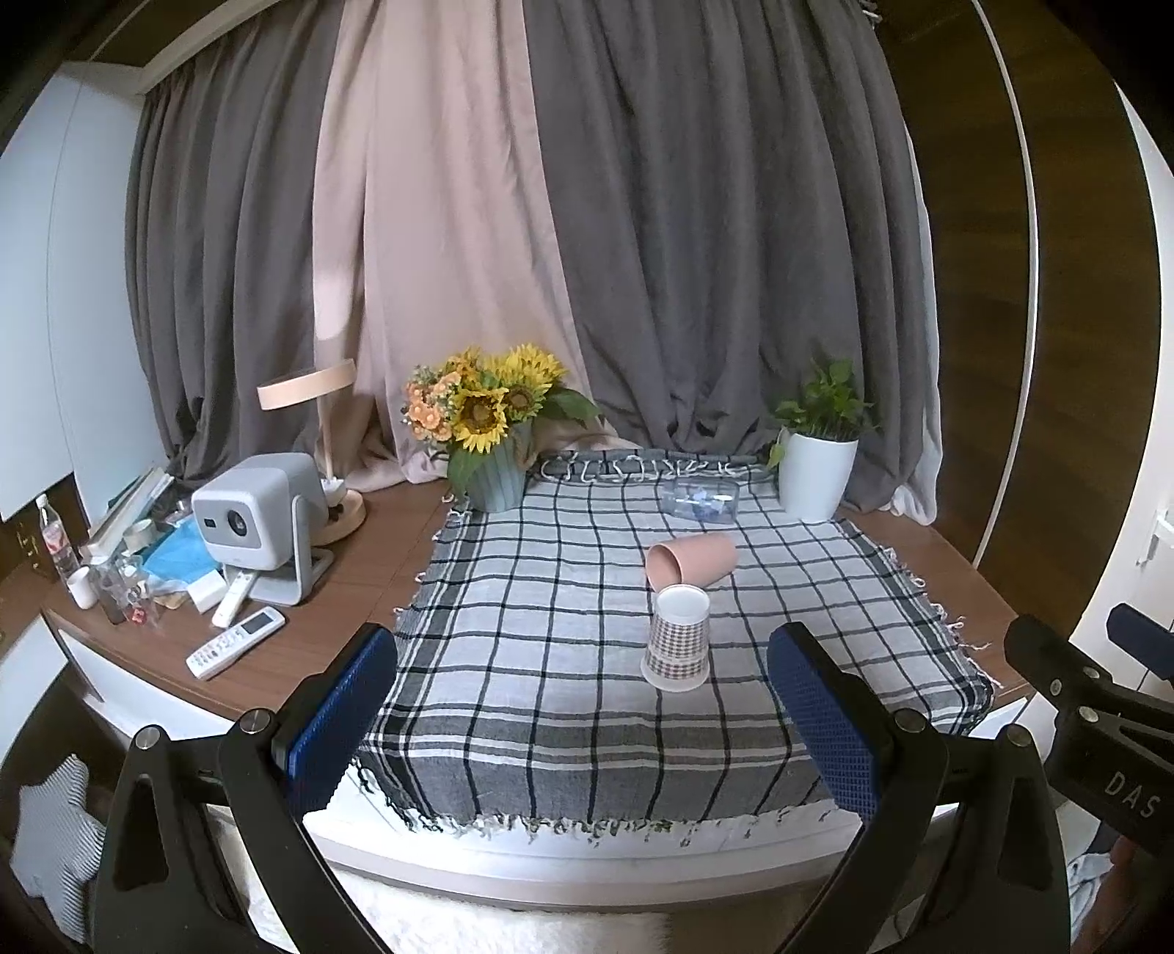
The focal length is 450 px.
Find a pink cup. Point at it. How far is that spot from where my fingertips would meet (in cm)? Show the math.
Where the fingertips would meet: at (581, 615), depth ≈ 13.1 cm
Pink cup: at (698, 558), depth ≈ 53.3 cm
Forward = object depth - fingertip depth = 53.3 - 13.1 = 40.2 cm
Right of the fingertips ≈ 14.3 cm
Down from the fingertips ≈ 3.8 cm
Straight-line distance = √(forward² + right² + down²) = √(40.2² + 14.3² + 3.8²) = 42.8 cm
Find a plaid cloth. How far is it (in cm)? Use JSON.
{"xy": [523, 707], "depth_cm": 40.5}
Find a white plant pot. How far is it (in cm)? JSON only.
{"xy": [813, 472], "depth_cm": 66.8}
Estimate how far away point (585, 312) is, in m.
0.79
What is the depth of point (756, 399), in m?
0.80
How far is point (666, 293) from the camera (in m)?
0.71
